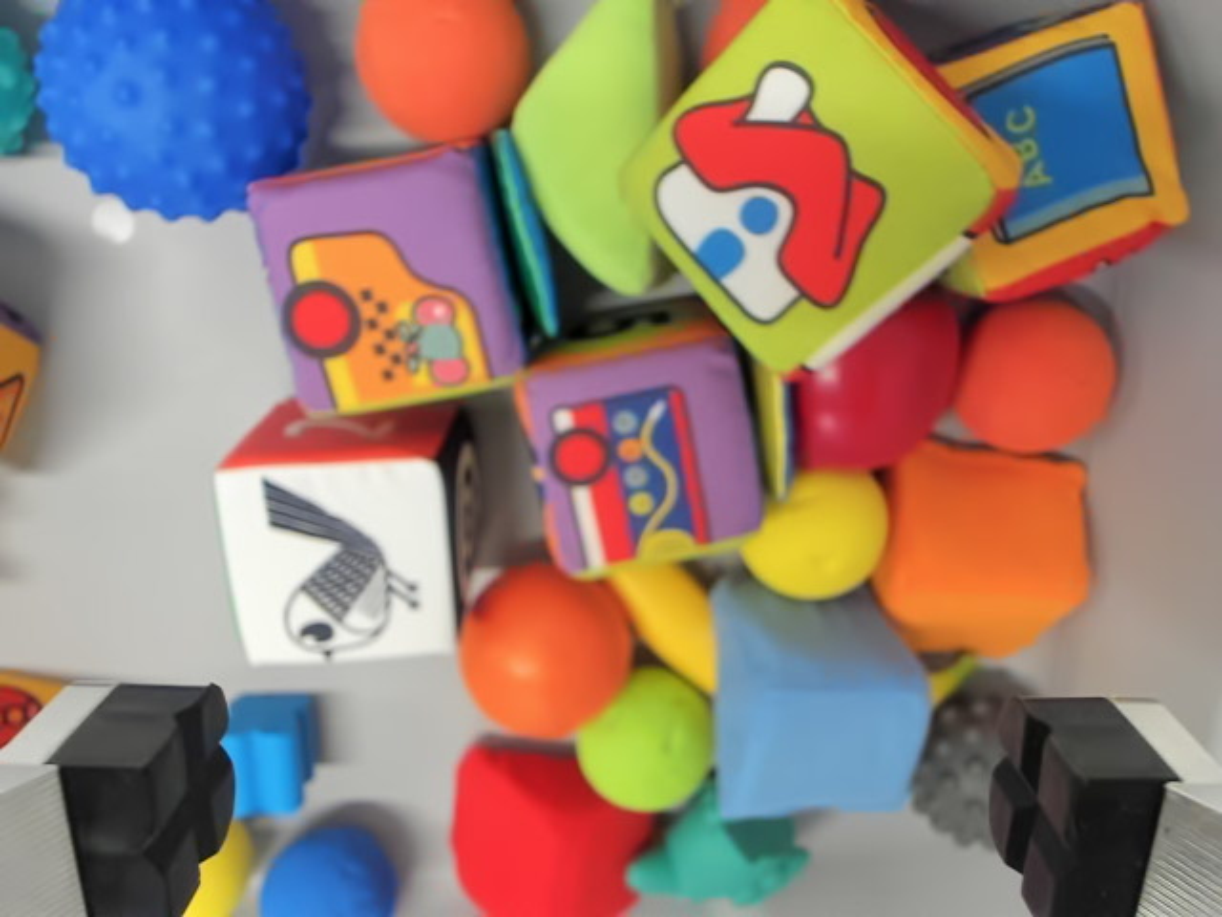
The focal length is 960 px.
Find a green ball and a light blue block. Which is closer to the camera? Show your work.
Green ball: at (646, 738), depth ≈ 40.7 cm
Light blue block: at (818, 698), depth ≈ 36.5 cm
Compare the depths: 36.5 < 40.7
Closer: light blue block
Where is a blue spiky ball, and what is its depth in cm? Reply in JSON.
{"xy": [170, 98], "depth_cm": 29.5}
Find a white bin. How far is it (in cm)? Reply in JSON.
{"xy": [134, 384], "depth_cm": 39.9}
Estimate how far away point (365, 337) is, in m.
0.32
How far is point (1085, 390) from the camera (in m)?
0.36
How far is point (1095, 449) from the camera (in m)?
0.41
